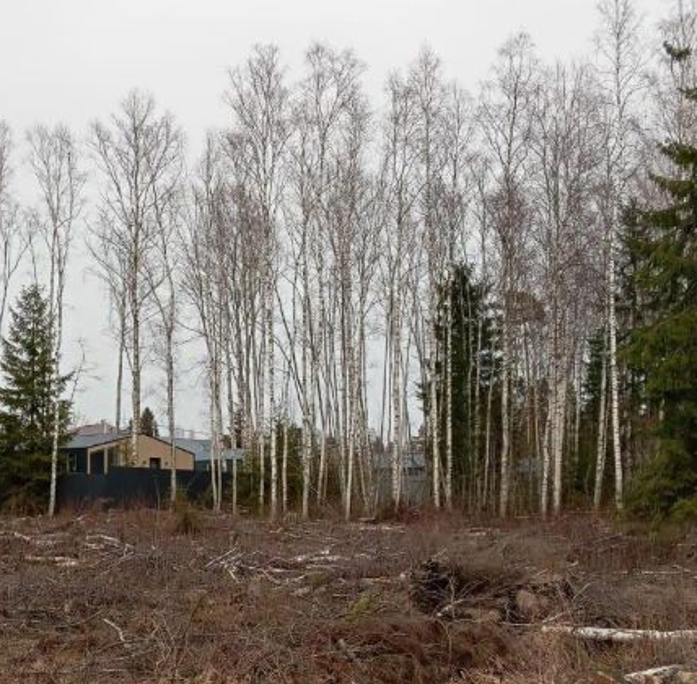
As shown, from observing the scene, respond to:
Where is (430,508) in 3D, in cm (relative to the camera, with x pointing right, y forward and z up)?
(225, 2872, -456)

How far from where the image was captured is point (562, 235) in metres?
29.2

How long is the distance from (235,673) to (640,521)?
37.8 feet

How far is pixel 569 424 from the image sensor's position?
1508 inches

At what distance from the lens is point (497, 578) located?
39.3 feet

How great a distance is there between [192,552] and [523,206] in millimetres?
17917

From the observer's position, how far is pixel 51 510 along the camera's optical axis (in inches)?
1195

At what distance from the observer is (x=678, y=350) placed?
55.8 feet

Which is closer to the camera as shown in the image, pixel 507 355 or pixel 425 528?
pixel 425 528

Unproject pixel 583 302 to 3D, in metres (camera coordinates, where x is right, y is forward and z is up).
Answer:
(7.91, 35.10, 1.35)

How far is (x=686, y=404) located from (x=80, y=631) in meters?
10.6

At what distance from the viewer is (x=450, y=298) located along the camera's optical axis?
34.8 metres

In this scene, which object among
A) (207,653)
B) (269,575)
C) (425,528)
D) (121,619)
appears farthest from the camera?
(425,528)

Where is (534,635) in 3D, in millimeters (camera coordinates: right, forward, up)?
(1846, 10468, -2911)

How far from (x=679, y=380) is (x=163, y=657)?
11017 millimetres

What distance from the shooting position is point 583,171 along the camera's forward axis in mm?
28714

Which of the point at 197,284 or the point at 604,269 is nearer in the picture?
the point at 604,269

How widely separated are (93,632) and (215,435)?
68.9ft

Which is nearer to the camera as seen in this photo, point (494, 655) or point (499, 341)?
point (494, 655)

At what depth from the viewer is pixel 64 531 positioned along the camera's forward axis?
859 inches

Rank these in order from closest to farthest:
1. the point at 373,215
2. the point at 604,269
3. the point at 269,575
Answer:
the point at 269,575
the point at 604,269
the point at 373,215

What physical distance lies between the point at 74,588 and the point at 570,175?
67.4ft

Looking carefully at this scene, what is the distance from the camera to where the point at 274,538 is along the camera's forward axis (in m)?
20.7
